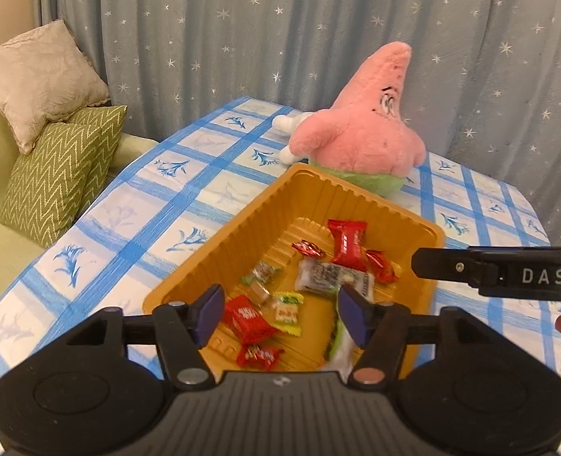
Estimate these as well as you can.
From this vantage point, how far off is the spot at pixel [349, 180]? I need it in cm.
39.8 cm

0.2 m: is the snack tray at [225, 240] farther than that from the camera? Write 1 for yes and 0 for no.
1

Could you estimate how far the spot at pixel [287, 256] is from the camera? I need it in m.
0.358 m

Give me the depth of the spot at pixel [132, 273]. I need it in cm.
31.0 cm

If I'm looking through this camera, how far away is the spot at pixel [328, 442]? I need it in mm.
43 mm

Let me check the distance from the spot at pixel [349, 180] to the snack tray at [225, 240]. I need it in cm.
20.0 cm

